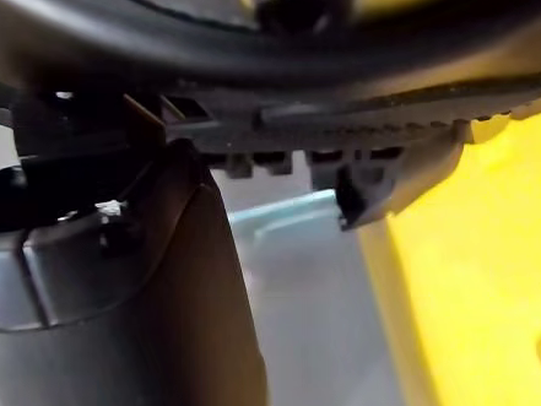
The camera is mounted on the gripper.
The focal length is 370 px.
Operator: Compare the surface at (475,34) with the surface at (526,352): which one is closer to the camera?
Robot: The surface at (475,34)
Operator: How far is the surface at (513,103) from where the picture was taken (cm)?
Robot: 6.8 cm
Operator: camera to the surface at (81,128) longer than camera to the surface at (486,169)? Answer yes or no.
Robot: No
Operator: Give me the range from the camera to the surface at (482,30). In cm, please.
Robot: 5.5 cm
